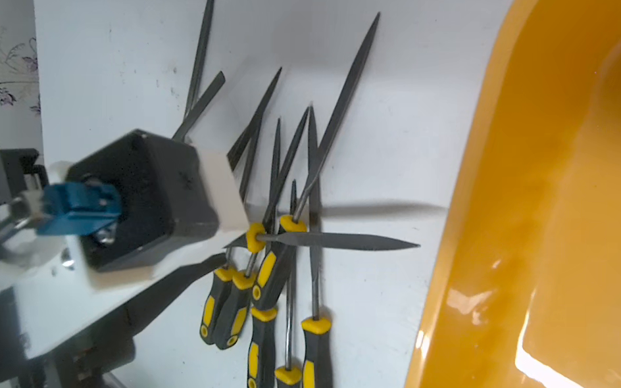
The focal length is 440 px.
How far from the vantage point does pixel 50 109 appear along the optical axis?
0.53 metres

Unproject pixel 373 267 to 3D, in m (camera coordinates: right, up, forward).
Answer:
(0.035, -0.037, 0.236)

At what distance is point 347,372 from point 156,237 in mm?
171

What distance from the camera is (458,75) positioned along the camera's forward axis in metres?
0.19

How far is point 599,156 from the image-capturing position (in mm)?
157

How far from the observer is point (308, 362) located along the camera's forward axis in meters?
0.26

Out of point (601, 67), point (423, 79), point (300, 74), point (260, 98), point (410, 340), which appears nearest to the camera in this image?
point (601, 67)

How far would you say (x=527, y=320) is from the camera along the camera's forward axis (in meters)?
0.18

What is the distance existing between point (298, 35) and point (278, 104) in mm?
40

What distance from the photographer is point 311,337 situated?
261 mm

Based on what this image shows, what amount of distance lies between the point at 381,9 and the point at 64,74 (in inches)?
15.89

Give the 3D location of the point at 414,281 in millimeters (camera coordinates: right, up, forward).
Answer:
(53, -41, 220)

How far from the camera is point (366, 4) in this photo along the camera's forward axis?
0.722 feet

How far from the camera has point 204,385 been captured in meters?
0.36

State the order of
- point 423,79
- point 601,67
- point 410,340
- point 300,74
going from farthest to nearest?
point 300,74, point 410,340, point 423,79, point 601,67

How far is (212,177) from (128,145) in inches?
1.04

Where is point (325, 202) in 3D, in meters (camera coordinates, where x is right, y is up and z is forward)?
(0.010, -0.005, 0.253)

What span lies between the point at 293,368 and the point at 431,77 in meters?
0.19

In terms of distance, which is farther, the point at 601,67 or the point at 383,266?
the point at 383,266

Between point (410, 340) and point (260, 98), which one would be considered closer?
point (410, 340)

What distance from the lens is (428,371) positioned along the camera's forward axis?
0.15m

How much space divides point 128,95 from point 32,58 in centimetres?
29.2

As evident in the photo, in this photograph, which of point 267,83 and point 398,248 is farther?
point 267,83
